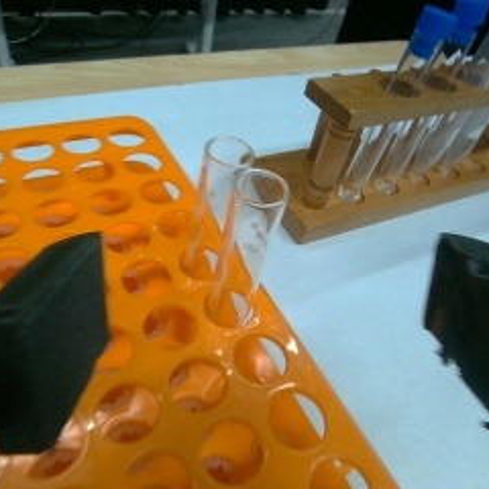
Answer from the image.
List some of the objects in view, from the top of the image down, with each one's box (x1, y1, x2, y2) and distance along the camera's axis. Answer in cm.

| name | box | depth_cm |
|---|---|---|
| test tube with blue cap | [338, 6, 456, 204] | 20.5 |
| clear glass test tube | [375, 116, 436, 194] | 25.7 |
| clear glass test tube | [179, 137, 255, 281] | 13.9 |
| clear glass test tube | [206, 169, 289, 328] | 12.7 |

